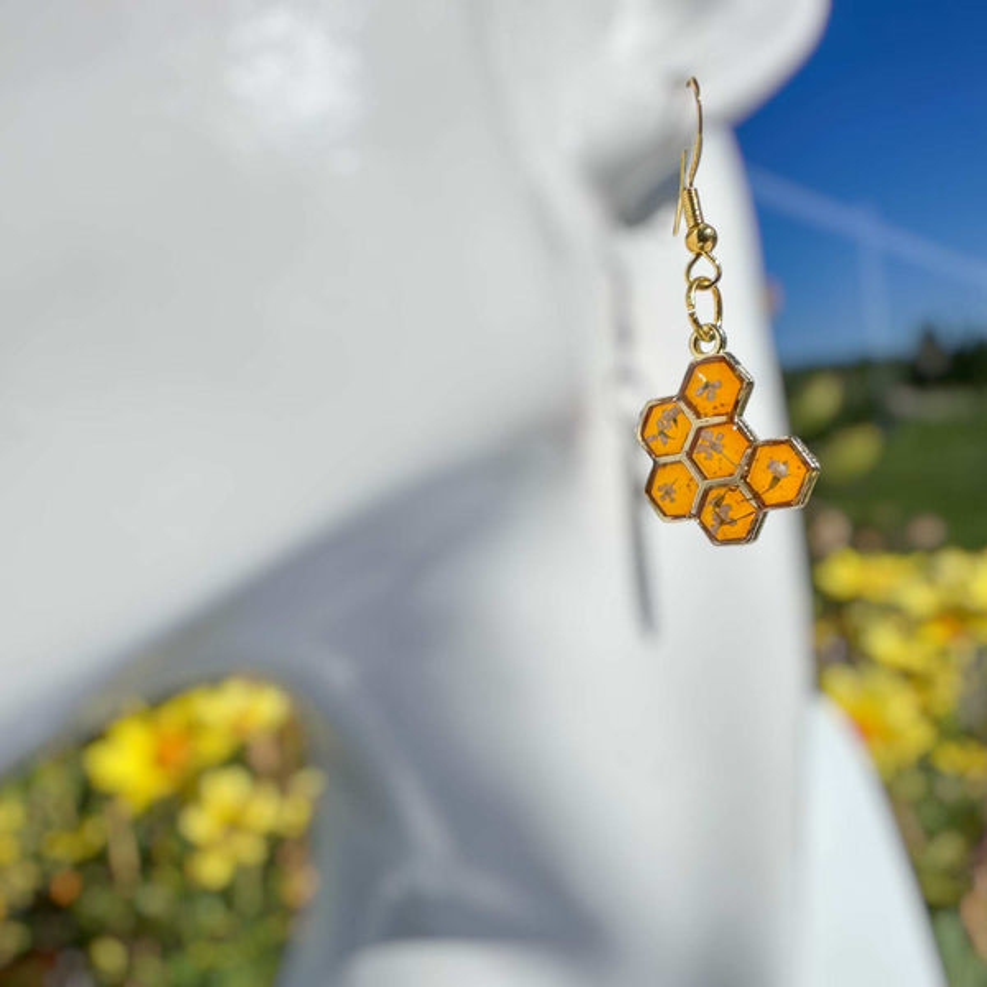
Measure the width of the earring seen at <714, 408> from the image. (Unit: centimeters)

1.8 centimetres

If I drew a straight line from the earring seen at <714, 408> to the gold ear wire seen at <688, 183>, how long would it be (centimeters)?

3.1 centimetres

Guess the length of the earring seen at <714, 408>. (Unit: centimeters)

5.1 centimetres

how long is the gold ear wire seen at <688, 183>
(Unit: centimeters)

1.8 centimetres

